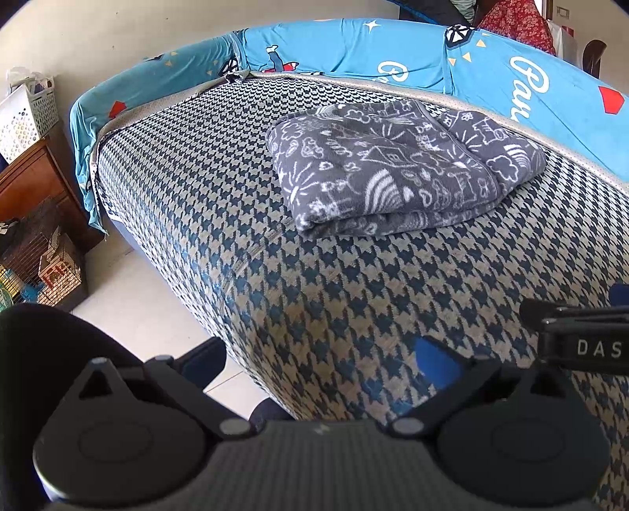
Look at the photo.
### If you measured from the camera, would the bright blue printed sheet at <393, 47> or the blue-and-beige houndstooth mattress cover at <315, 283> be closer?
blue-and-beige houndstooth mattress cover

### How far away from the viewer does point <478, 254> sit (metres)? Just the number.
0.243

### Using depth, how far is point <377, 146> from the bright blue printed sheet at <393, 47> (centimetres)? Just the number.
45.1

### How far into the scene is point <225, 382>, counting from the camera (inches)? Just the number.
23.5

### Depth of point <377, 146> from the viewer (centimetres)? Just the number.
25.8

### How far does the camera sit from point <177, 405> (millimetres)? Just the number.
67

